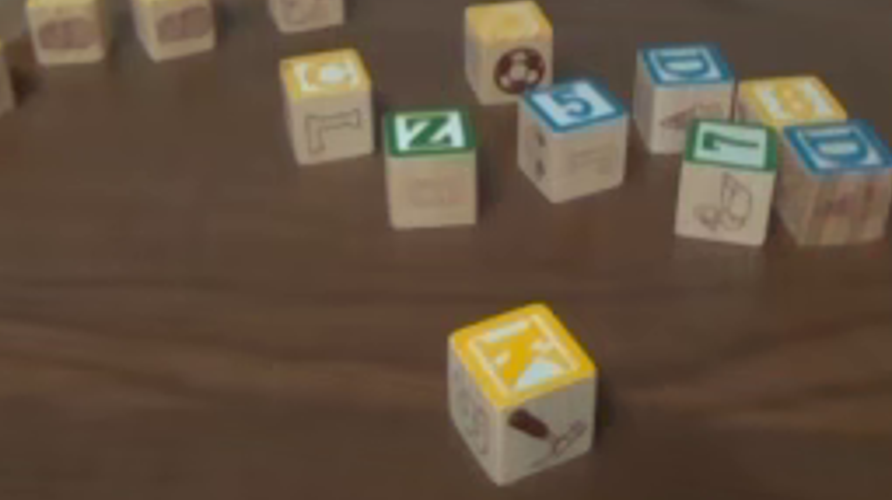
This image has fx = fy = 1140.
Does the green-edged block located at (725, 141) or the yellow block located at (522, 354) sit farther from the camera?
[1] the green-edged block
[2] the yellow block
1
need width of the yellow block located at (522, 354)
[1] 136 mm
[2] 29 mm
[3] 13 mm
[4] 62 mm
2
